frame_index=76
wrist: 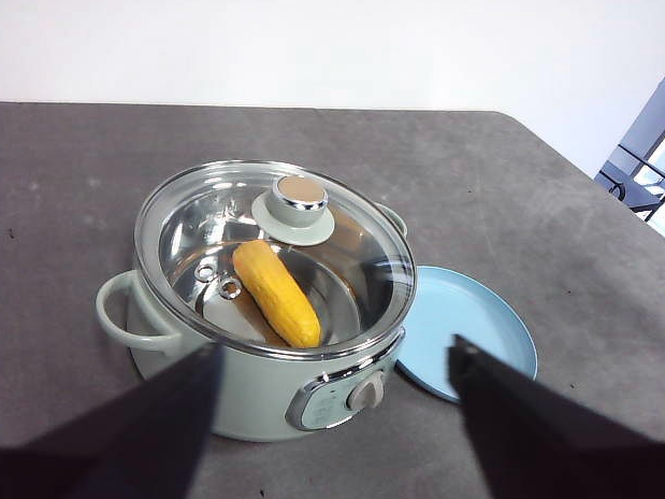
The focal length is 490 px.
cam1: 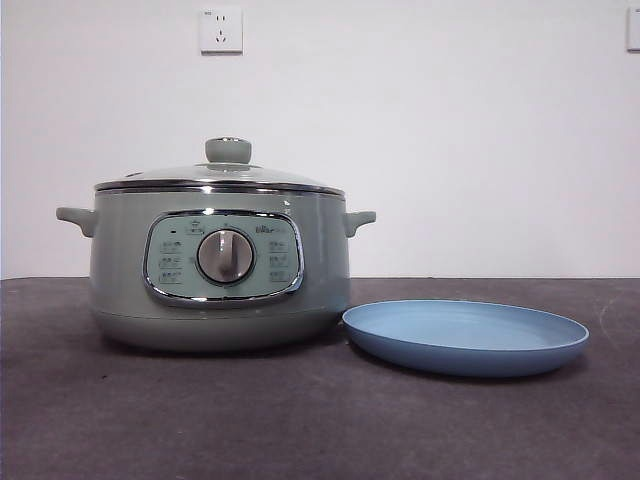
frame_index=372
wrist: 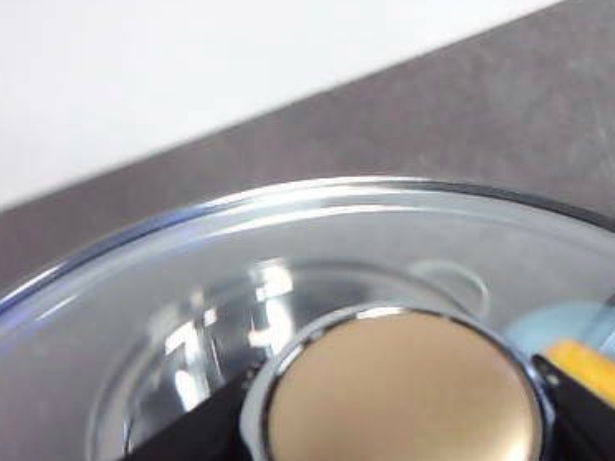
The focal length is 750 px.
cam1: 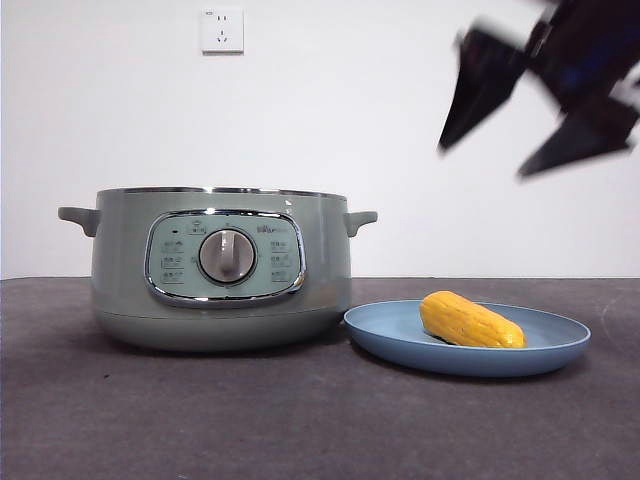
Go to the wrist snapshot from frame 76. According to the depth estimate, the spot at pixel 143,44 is 28.7 inches from the camera.
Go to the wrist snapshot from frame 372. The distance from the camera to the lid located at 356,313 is 4.4 inches.
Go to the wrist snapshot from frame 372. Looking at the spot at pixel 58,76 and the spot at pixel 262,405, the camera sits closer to the spot at pixel 262,405.
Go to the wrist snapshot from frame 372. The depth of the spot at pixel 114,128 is 33.4 inches.
